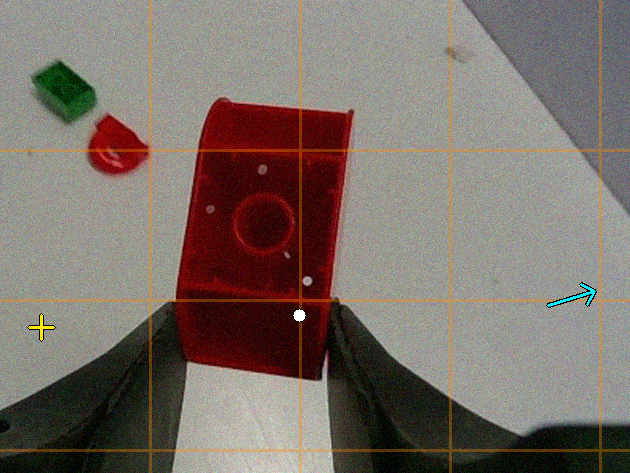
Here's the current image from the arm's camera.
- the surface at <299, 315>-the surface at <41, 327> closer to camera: the surface at <299, 315>
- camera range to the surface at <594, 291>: 546 millimeters
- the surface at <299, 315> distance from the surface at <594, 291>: 484 millimeters
